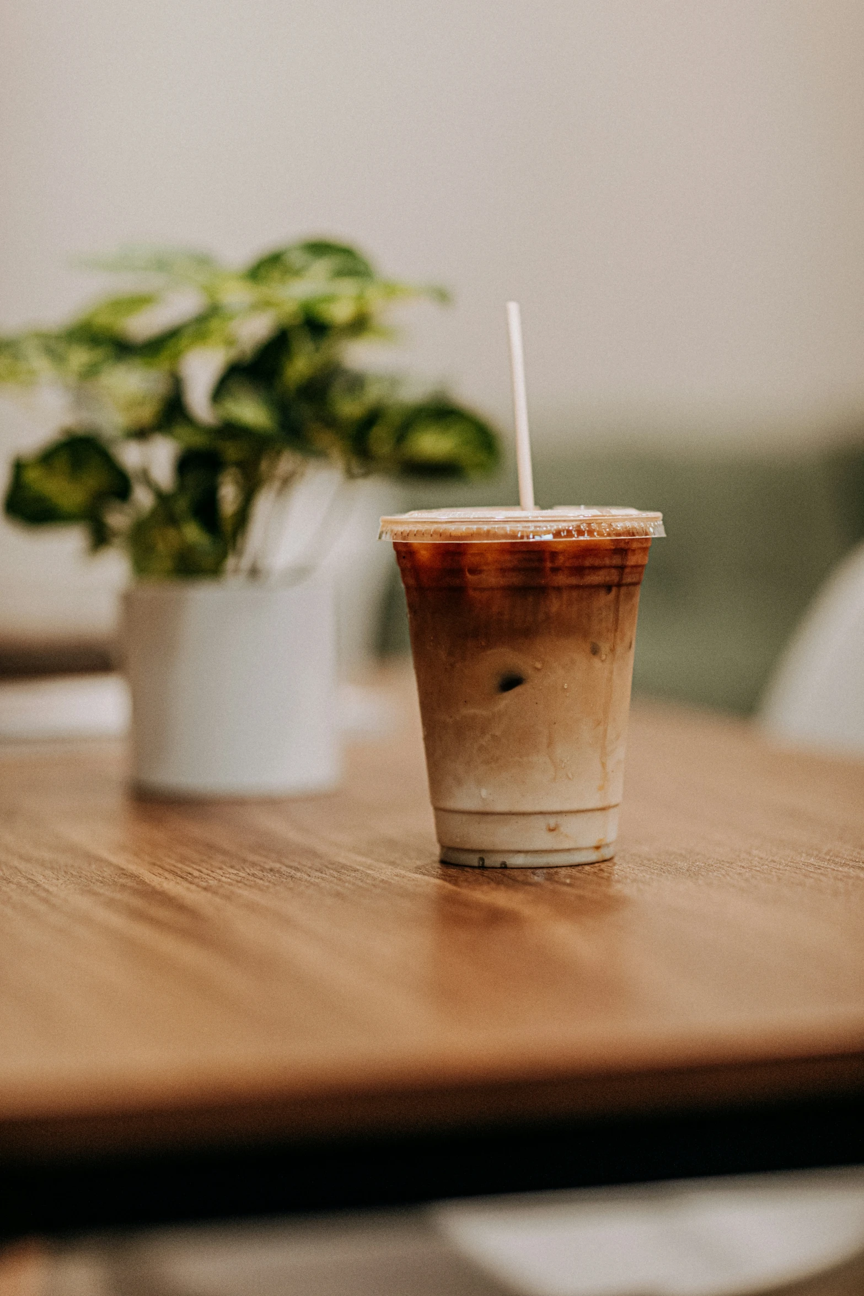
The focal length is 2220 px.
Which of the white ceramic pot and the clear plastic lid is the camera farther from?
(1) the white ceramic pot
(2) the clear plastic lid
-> (1) the white ceramic pot
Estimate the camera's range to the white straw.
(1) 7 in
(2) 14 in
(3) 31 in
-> (3) 31 in
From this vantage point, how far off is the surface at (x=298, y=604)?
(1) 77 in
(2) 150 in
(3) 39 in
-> (3) 39 in
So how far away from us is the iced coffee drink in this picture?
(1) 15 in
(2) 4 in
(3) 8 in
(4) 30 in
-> (4) 30 in
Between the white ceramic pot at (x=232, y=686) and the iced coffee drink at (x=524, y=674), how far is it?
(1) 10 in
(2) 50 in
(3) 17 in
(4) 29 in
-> (1) 10 in
